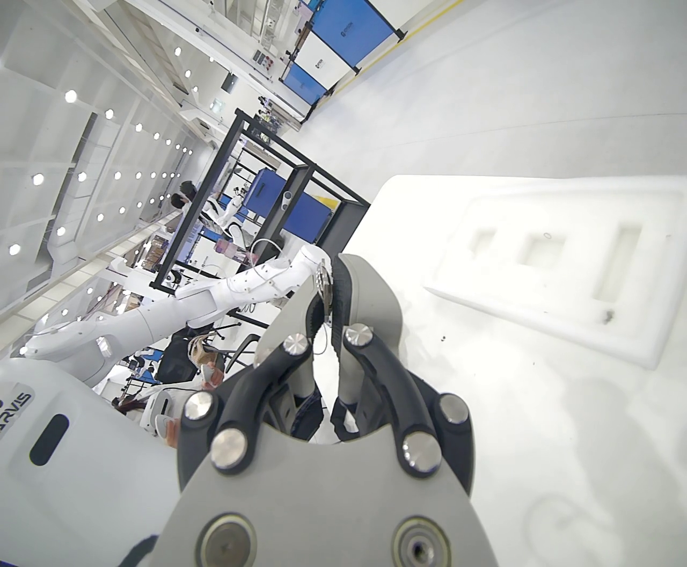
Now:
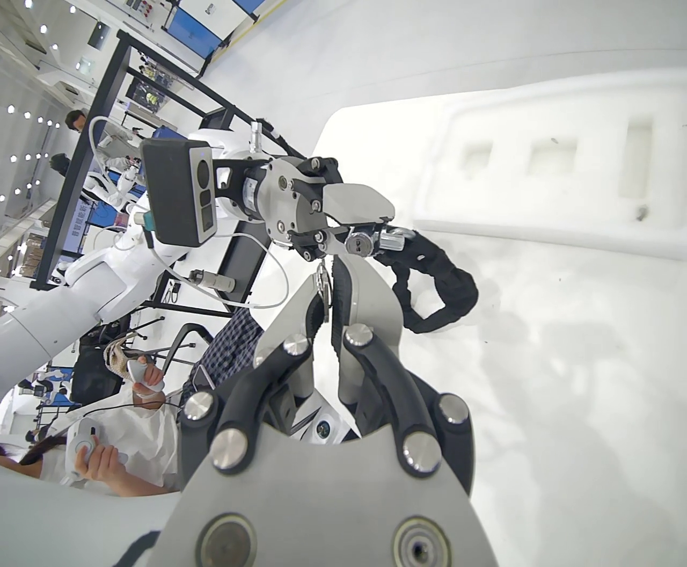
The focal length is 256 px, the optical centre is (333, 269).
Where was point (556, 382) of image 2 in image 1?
[509, 456]
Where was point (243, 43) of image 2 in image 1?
[345, 92]
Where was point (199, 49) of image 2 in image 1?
[308, 97]
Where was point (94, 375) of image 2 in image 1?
[177, 361]
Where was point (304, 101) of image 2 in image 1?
[386, 148]
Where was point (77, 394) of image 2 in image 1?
[161, 374]
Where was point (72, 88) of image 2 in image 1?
[204, 124]
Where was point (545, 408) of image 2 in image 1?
[494, 477]
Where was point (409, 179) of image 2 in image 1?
[433, 247]
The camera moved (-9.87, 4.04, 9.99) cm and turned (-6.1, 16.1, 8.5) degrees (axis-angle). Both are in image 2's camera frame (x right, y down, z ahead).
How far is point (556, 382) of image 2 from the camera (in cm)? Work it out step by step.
Match in image 1: (509, 456)
Lens distortion: too large to triangulate
Estimated depth ~ 26.9 cm
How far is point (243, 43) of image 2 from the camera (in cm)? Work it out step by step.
Match in image 1: (345, 92)
Lens distortion: too large to triangulate
Estimated depth ~ 410.1 cm
